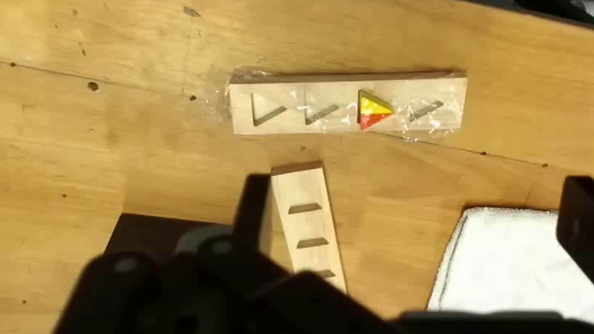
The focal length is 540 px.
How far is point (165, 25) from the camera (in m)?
0.463
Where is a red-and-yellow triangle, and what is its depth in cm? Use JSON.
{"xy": [374, 108], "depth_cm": 48.0}
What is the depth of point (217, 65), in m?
0.483
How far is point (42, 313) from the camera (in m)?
0.629
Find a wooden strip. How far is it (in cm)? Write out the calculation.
Pixel: (299, 184)
Opposite edges: (284, 235), (334, 225)
Apparent size = sqrt((334 - 284)**2 + (235 - 225)**2) = 51 px
Actual size ~ 5.3 cm
Depth = focal length * actual size / apparent size = 540 * 5.3 / 51 = 56.1 cm
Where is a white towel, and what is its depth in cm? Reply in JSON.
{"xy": [507, 271], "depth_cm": 61.1}
